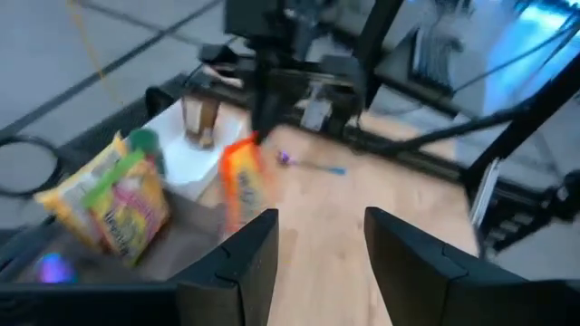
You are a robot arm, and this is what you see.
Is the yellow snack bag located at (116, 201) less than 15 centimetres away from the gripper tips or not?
nope
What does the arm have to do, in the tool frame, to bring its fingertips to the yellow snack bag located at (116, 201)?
left 23.0 centimetres, down 11.0 centimetres and forward 22.8 centimetres
